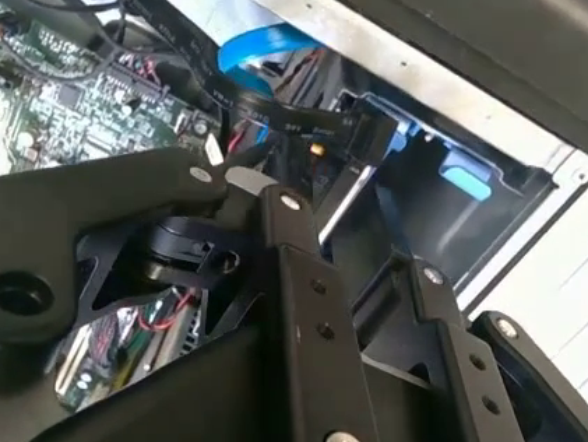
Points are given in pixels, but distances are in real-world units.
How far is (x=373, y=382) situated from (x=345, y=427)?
0.02m

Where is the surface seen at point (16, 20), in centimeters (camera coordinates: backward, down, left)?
(-28.8, -10.5, 14.5)

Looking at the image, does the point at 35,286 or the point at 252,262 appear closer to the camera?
the point at 35,286

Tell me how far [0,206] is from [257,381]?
0.04 metres

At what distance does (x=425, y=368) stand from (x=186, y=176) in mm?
59

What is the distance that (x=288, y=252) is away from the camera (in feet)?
0.34

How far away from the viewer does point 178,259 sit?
0.366ft

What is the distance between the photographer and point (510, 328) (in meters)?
0.12

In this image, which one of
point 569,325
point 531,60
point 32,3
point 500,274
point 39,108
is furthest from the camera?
point 569,325

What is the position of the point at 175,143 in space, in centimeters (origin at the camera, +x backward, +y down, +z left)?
(-32.0, -4.5, 6.8)

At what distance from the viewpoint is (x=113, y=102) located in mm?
310

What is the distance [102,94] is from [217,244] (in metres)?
0.23

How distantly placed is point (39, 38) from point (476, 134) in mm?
247

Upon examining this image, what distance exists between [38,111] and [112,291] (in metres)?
0.25

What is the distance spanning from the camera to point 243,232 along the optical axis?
0.11 meters

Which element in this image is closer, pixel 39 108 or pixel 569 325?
pixel 39 108

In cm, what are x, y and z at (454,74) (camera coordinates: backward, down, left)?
(-14.2, -3.8, -4.2)

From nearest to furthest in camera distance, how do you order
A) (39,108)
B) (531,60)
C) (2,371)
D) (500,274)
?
(2,371), (531,60), (500,274), (39,108)

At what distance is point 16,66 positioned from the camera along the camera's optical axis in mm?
304

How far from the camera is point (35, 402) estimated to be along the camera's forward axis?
7.0 centimetres

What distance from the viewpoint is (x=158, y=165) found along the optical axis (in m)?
0.11

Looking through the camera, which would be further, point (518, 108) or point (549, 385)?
point (518, 108)

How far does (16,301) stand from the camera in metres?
0.07
